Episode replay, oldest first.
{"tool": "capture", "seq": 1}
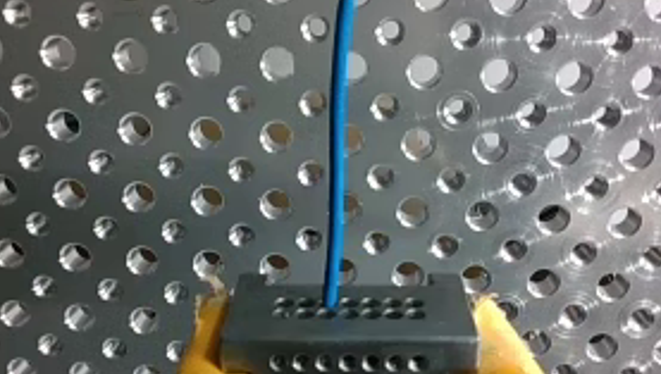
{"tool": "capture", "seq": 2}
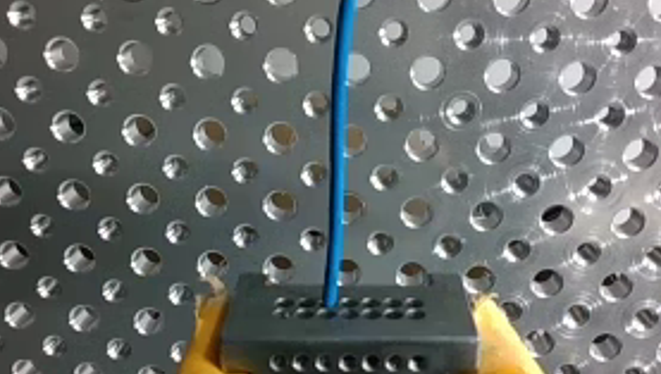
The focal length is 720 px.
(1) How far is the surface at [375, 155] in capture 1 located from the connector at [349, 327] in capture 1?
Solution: 3.6 inches
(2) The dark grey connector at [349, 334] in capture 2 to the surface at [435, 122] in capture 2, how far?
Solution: 3.8 inches
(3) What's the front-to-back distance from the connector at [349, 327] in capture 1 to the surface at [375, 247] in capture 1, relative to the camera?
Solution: 3.7 inches
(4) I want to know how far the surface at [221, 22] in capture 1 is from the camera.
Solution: 7.7 inches
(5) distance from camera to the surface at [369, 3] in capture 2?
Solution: 7.6 inches
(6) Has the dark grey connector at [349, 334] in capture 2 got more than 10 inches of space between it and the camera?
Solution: nope
